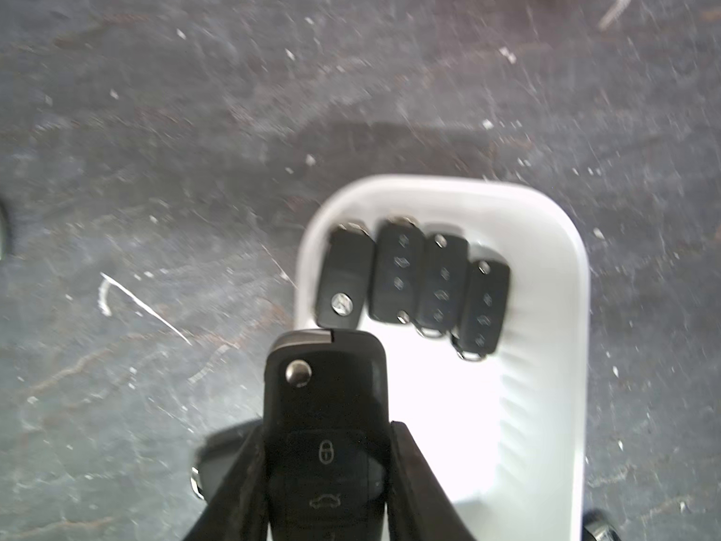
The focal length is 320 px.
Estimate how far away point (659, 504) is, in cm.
26.3
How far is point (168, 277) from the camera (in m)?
0.21
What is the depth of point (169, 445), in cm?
21.3
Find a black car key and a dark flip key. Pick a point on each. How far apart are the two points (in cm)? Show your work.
Black car key: pixel (325, 374), depth ≈ 7.9 cm
Dark flip key: pixel (475, 336), depth ≈ 21.9 cm
Difference in the image plane ≈ 10.5 cm
Depth difference = 21.9 − 7.9 = 14.0 cm
Distance = √(difference in the image plane² + depth difference²) = √(10.5² + 14.0²) = 17.5 cm
